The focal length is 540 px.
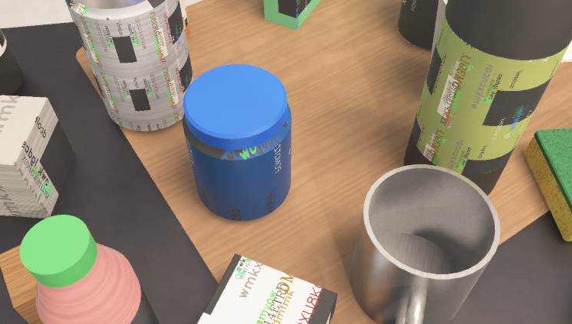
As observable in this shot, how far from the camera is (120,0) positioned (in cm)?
36.7

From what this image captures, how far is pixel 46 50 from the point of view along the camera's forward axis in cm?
54.6

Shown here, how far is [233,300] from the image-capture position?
1.137ft

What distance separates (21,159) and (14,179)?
0.02 meters

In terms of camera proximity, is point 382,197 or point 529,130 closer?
point 382,197

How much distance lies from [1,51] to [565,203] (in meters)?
0.49

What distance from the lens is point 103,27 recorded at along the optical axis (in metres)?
0.38

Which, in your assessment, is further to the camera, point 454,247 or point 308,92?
point 308,92

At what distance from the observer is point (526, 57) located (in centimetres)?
30.8

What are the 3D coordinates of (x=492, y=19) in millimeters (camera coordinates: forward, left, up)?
(296, -113, 78)

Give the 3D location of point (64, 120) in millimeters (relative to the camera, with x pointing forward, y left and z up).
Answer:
(487, 202, 38)

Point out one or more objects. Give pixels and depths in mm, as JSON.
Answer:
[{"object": "mug", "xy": [423, 238], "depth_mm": 404}, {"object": "jar", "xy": [239, 140], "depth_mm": 342}, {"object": "bottle", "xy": [87, 288], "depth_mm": 246}]

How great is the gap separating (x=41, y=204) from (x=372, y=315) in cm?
25.9

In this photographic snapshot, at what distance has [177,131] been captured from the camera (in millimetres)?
475

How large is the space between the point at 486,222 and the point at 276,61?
0.28m

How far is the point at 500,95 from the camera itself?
0.33 meters

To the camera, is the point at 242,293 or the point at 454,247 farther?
the point at 454,247

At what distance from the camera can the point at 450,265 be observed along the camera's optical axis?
39.0cm
